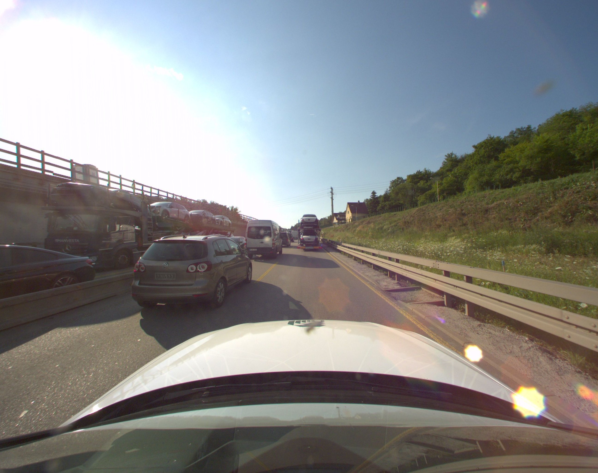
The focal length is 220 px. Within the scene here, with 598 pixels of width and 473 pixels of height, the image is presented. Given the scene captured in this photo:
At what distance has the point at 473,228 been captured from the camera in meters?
19.5

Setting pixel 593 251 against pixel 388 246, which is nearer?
pixel 593 251

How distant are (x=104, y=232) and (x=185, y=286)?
892 centimetres

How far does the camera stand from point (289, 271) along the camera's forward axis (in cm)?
997

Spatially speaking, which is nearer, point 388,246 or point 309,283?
point 309,283

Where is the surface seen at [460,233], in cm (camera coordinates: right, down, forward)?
(1398, -15, 1987)

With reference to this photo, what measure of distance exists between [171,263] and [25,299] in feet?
9.73

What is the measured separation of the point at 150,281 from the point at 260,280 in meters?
4.16

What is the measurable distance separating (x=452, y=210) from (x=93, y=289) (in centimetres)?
3161

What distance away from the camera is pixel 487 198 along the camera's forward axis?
77.3 feet

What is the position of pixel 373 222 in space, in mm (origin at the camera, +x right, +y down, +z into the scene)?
(14872, -2714, 47150)

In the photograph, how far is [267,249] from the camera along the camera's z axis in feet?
46.6

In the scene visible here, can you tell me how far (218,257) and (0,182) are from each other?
15.3 metres

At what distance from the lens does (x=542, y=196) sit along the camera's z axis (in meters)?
17.1

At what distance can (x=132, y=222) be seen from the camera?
11.4 m

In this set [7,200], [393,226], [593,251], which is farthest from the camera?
[393,226]

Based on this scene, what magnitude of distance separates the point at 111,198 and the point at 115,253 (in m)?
2.55

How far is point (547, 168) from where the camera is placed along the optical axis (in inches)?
1348

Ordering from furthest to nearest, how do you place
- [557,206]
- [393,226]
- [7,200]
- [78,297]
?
[393,226], [557,206], [7,200], [78,297]

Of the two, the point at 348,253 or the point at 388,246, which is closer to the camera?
the point at 348,253

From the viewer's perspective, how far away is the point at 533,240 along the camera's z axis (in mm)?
11902

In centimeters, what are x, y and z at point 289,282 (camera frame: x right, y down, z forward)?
(-47, 156, 743)

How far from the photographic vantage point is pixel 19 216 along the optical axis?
1299 cm
